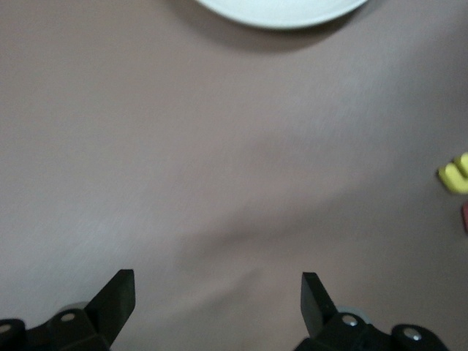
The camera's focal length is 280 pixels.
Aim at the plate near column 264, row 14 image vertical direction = up
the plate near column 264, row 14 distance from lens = 21.5 centimeters
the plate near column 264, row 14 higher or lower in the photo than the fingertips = higher
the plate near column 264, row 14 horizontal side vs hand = right
